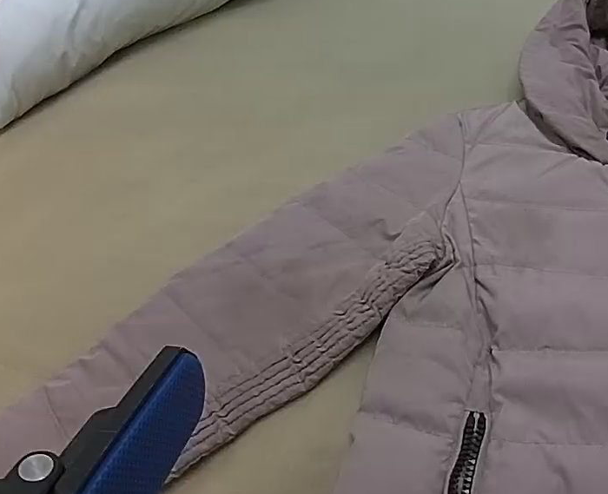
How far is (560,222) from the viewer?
458 mm

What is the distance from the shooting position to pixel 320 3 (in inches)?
37.87

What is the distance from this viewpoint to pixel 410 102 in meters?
0.699

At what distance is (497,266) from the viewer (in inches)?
17.52

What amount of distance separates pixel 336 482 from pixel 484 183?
12.63 inches

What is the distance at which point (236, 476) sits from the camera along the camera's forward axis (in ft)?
1.298

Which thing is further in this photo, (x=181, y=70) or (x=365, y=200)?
(x=181, y=70)

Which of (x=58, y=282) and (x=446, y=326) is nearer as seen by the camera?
(x=446, y=326)

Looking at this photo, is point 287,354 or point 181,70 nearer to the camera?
point 287,354

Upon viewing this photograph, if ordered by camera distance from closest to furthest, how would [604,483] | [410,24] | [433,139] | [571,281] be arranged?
[604,483], [571,281], [433,139], [410,24]

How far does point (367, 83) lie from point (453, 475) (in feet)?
1.863

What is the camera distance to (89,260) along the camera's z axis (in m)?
0.612

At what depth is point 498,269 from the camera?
44.2 cm

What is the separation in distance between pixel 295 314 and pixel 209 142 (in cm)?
34.4

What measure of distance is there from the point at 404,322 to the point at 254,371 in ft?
0.429

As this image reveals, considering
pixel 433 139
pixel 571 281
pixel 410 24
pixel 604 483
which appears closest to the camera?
pixel 604 483

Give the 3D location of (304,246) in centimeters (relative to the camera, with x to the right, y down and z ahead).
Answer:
(0.0, -0.1, 50.8)

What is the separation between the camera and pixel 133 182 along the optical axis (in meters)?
0.693

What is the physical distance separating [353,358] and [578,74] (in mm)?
427

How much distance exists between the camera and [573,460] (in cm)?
32.0

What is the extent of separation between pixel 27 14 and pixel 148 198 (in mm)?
499

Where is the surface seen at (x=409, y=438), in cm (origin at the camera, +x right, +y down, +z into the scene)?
(7.2, 14.2, 37.3)

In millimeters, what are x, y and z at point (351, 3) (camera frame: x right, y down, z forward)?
(75, -459, 941)
